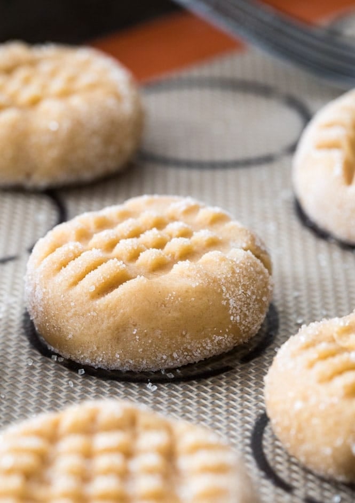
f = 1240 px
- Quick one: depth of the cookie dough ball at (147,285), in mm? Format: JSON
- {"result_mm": 211}
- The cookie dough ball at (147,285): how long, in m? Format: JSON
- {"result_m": 0.042}
